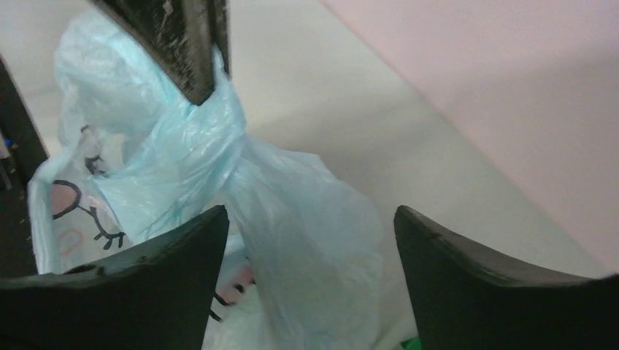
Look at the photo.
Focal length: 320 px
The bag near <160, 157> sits 7cm from the gripper's fingertips.
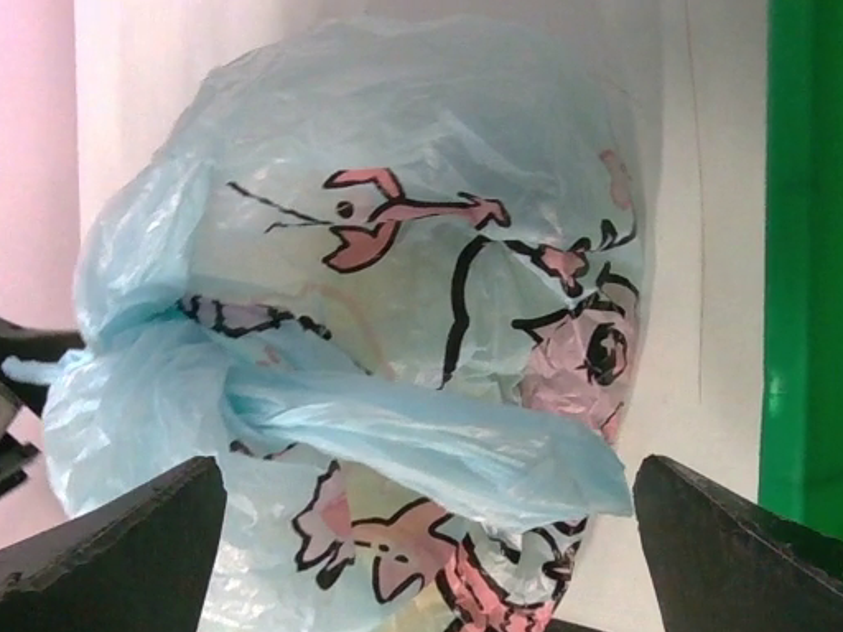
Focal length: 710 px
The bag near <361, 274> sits 10cm from the gripper's fingertips.
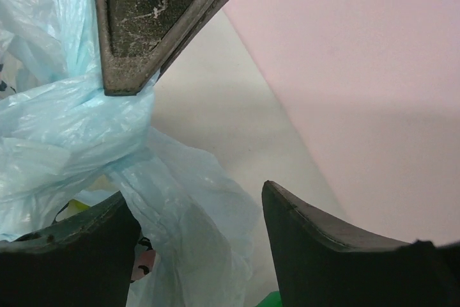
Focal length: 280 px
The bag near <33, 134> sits 8cm from the gripper's fingertips.
